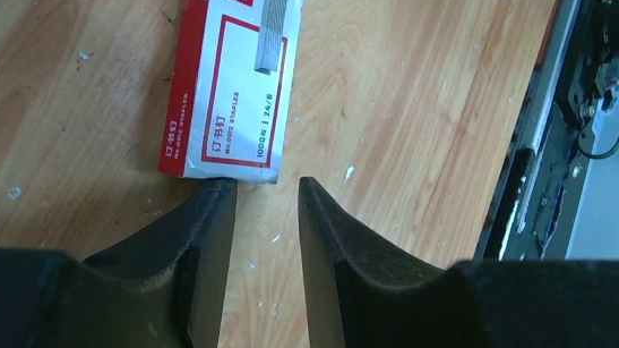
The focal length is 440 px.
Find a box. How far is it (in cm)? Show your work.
Pixel: (225, 127)
Edges: (184, 5), (299, 20)
Apparent size = sqrt((299 - 184)^2 + (20 - 5)^2) = 116 px
True size: about 3.8 cm
Depth = focal length * true size / apparent size = 440 * 3.8 / 116 = 14.4 cm
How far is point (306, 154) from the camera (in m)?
0.176
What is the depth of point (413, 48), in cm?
21.8
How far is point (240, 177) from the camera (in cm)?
13.7
